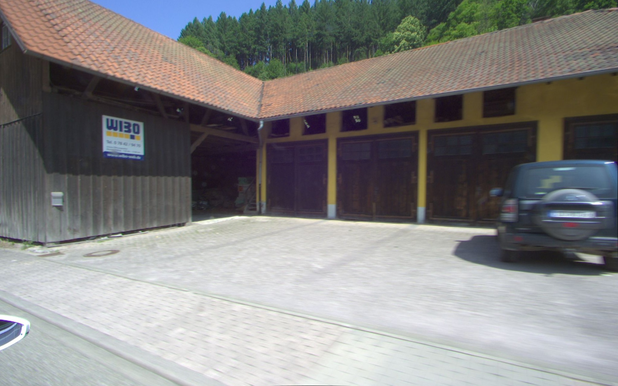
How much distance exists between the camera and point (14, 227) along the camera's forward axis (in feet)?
32.1

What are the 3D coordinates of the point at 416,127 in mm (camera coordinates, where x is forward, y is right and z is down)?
(12237, 4165, -2658)

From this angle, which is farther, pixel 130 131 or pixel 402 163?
pixel 402 163

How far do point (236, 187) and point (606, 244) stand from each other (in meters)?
22.2

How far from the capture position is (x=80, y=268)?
6499 mm

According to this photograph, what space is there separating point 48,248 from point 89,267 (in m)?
3.07

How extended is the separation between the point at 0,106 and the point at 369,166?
42.6 feet

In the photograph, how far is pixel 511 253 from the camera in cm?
574

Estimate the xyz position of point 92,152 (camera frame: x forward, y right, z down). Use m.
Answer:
(9.51, -6.54, -1.34)

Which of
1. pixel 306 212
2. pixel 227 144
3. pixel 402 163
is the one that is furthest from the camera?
pixel 227 144

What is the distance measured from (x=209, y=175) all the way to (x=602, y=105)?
2174 centimetres

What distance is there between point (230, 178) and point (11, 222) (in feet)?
50.7

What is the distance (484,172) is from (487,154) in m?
0.59

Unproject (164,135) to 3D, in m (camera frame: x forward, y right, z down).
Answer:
(11.57, -5.28, -2.22)

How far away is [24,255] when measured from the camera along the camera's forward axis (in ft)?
25.7

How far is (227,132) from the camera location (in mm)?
14289

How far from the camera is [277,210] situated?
15832 millimetres

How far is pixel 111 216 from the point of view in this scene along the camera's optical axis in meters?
10.1

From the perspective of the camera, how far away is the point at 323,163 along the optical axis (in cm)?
1438

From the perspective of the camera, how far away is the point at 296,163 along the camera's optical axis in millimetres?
15154

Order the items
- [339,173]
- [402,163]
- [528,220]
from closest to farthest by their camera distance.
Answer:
[528,220] → [402,163] → [339,173]

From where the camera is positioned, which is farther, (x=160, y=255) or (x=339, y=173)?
(x=339, y=173)

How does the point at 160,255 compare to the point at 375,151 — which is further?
the point at 375,151
